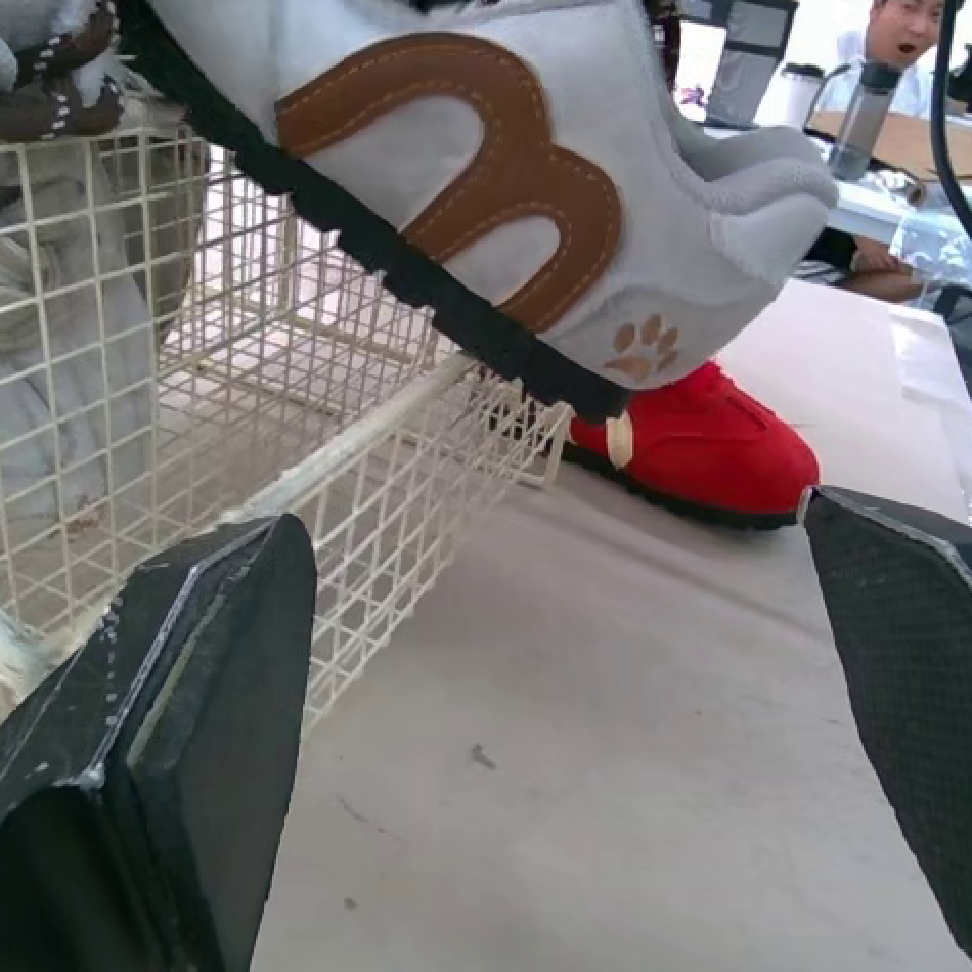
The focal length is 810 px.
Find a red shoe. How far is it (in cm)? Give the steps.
Pixel: (700, 449)
Opposite edges: (668, 506), (730, 379)
Span in the image = √((730 - 668)² + (506 - 379)²) = 141 px
True span ≈ 6.2 cm
Distance from the camera = focal length · true span / span in the image = 810 · 6.2 / 141 = 35.6 cm
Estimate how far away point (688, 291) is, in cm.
16.4
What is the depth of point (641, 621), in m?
0.275
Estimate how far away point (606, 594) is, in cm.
28.5
